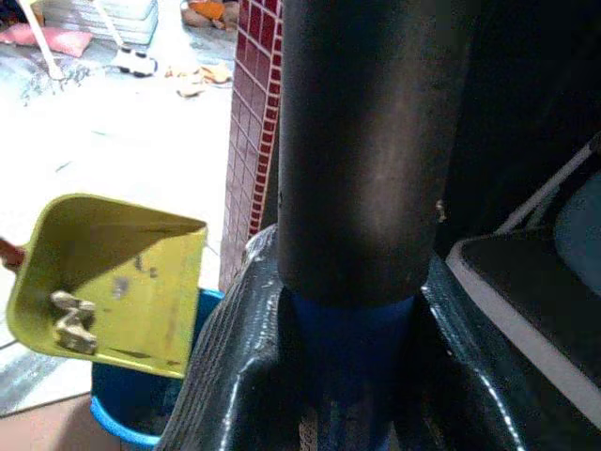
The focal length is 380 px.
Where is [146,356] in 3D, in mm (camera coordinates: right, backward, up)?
(-265, -661, -233)

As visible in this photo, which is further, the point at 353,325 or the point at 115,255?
the point at 115,255

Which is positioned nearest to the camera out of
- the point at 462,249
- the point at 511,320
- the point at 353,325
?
the point at 353,325

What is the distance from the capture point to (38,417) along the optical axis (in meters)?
0.766

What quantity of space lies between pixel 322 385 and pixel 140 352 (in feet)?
2.256

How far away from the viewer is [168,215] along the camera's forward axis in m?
0.703

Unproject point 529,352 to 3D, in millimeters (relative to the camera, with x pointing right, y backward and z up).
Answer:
(347, -576, -198)

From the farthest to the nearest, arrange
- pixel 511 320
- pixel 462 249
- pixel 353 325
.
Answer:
pixel 462 249 > pixel 511 320 > pixel 353 325

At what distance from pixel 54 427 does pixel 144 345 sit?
0.976 feet

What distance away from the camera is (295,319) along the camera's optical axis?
2.39 inches

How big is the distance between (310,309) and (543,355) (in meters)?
0.642

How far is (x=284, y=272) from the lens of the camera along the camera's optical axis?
0.199ft

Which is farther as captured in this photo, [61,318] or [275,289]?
[61,318]

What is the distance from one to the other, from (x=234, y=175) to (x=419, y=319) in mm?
730

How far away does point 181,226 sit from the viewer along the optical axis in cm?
73.1

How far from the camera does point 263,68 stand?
1.752 ft

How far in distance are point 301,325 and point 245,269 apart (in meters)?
0.013

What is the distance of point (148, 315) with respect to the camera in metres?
0.687

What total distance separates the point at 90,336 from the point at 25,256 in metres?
0.171

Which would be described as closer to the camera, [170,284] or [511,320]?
[511,320]

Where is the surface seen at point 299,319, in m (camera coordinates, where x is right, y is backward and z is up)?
(0.000, -0.061, -0.016)

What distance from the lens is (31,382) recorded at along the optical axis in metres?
0.809

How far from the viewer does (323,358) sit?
63 mm
